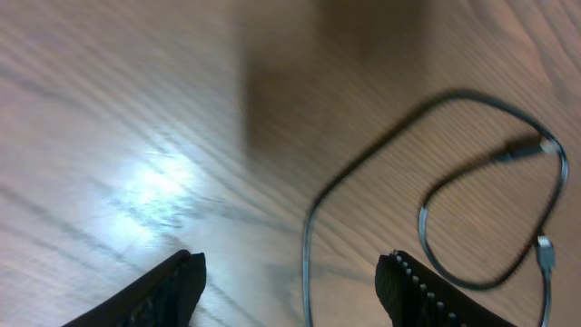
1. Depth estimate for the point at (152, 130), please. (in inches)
Roughly 6.7 in from the viewpoint.
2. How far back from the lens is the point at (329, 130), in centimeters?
18.9 cm.
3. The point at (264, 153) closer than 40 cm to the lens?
yes
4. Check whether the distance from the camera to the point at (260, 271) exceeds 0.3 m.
no
